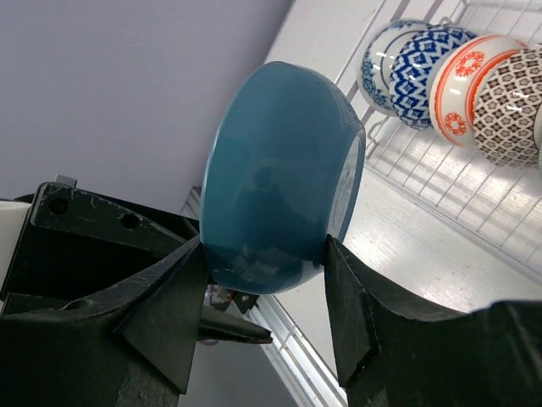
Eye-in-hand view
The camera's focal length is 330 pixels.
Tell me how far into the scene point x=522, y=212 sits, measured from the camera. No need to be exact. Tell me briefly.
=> Looks like 37 cm.
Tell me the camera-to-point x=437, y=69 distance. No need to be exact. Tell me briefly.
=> 34 cm from the camera.
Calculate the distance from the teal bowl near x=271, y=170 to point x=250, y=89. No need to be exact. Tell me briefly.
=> 3 cm or so.
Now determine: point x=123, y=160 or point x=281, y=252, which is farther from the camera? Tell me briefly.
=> Point x=123, y=160 is further.
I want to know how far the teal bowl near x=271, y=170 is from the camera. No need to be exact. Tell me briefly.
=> It's about 12 cm away.
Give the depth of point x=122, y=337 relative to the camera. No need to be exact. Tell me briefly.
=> Roughly 7 cm from the viewpoint.
